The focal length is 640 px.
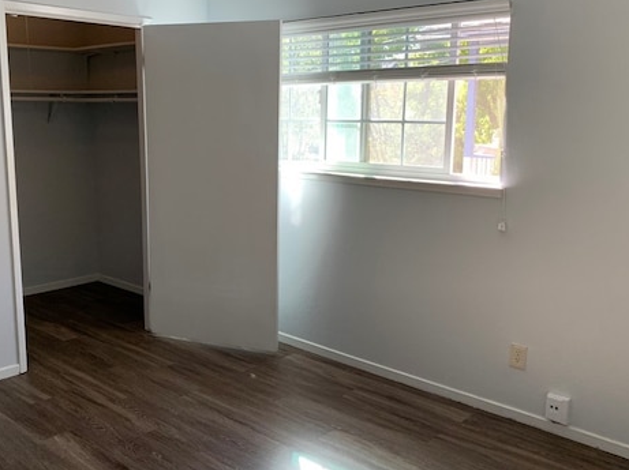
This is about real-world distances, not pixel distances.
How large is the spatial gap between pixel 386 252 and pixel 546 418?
1.10 metres

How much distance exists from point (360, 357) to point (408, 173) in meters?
1.08

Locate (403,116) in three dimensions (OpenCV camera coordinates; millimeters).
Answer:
(461, -622, 3387)

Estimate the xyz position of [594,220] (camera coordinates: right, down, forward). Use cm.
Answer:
(116, -6, 276)

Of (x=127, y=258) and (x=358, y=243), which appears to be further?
(x=127, y=258)

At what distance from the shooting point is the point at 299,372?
3.57 meters

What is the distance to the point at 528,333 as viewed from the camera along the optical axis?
3021mm

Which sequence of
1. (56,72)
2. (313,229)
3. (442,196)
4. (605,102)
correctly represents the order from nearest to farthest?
(605,102)
(442,196)
(313,229)
(56,72)

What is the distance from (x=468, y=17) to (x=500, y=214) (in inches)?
36.7

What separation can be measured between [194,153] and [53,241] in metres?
1.91

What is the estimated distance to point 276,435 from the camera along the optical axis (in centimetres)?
288

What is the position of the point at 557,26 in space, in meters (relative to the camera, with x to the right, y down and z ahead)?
(1.02, -0.88, 2.77)

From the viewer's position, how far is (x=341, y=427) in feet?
9.77

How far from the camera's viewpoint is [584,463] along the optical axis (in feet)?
9.01

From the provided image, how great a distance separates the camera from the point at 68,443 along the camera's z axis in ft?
9.00

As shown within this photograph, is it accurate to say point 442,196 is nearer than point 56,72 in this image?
Yes

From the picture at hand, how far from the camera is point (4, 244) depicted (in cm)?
332

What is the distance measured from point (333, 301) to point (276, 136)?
101 centimetres

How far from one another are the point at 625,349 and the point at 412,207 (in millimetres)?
1139

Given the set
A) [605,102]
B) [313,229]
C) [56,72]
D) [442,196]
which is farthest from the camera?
[56,72]

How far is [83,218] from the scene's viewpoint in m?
5.16

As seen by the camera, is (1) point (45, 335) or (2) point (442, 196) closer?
(2) point (442, 196)

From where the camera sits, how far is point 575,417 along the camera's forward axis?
2.92 meters
